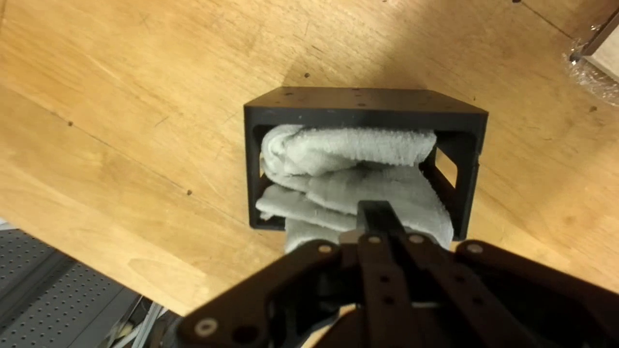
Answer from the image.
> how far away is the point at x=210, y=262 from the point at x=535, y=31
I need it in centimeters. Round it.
38 cm
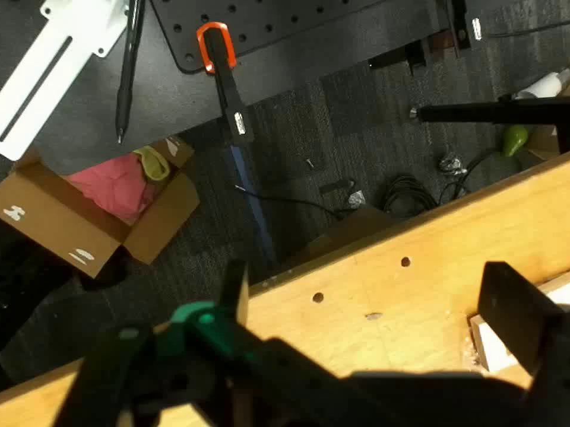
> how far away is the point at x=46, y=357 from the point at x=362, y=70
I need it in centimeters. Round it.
125 cm
